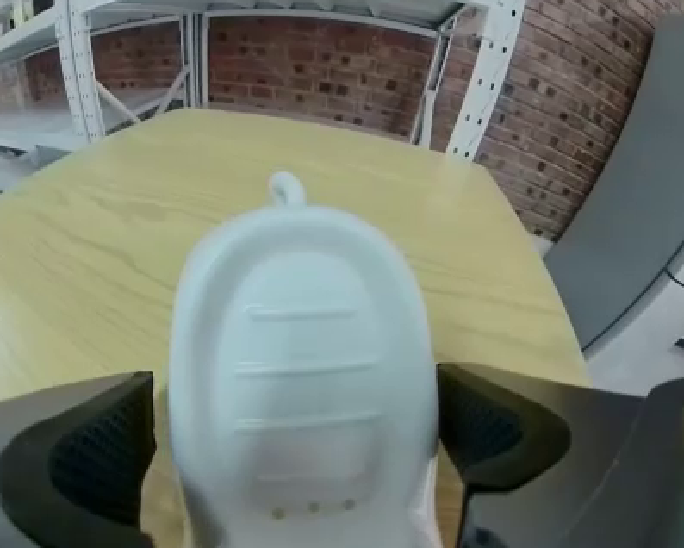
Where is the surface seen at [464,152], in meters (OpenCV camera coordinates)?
(0.219, -0.205, 0.415)

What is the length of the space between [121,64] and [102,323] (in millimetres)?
1670

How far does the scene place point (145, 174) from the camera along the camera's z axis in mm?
216

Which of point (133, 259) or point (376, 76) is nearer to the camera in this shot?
point (133, 259)

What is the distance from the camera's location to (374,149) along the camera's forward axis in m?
0.365

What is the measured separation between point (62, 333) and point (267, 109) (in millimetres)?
1158

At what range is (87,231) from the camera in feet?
0.482

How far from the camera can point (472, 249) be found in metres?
0.231

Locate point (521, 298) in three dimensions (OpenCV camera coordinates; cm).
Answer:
(14.5, 2.2, 19.7)

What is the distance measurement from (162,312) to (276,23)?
45.80 inches

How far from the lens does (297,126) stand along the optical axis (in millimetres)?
388

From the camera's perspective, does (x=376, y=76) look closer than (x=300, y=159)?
No

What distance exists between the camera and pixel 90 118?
0.435 metres

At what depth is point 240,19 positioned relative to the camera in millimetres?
701

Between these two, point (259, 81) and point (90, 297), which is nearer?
point (90, 297)

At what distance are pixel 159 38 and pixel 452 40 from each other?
4.217 feet

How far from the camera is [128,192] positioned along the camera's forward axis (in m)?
0.190

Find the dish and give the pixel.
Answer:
(300, 345)
